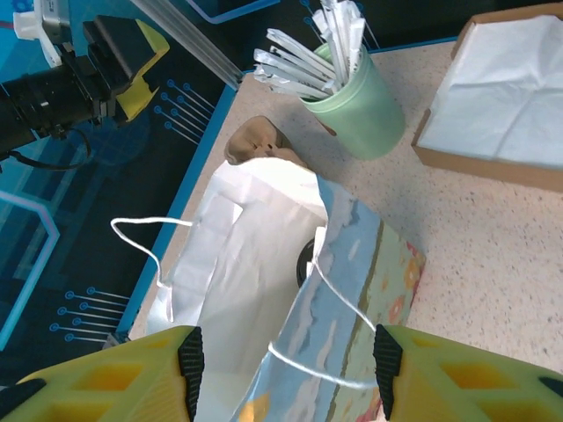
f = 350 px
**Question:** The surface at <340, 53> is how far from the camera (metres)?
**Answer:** 0.430 metres

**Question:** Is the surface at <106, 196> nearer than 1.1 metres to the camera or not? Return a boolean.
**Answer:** True

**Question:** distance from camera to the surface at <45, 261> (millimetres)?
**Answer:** 704 millimetres

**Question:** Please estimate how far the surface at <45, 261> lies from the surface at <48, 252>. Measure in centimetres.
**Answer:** 1.9 centimetres

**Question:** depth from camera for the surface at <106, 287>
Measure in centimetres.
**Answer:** 80.5 centimetres

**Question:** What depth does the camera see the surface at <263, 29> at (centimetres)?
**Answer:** 73.0 centimetres

